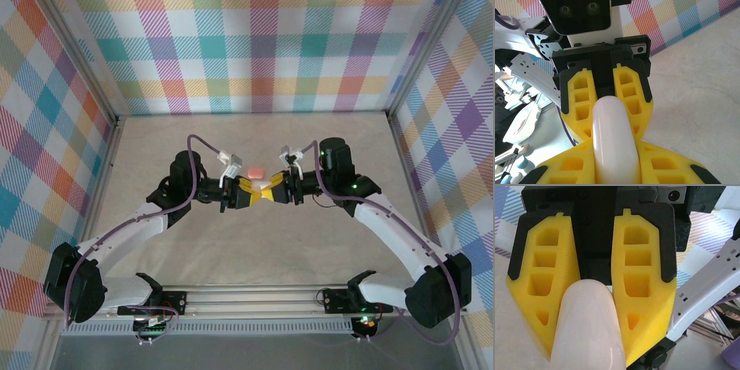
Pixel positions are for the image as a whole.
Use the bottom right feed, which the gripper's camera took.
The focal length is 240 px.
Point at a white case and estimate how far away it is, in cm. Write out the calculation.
Location: (589, 351)
Edge pixels: (550, 361), (624, 361)
Span in pixels = 624 − 550 = 74 px
Physical span ≈ 2.1 cm
Distance from the camera = focal length × physical span ÷ span in pixels = 240 × 2.1 ÷ 74 = 6.8 cm
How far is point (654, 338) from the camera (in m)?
0.096
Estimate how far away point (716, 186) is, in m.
0.205
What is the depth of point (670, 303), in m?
0.091
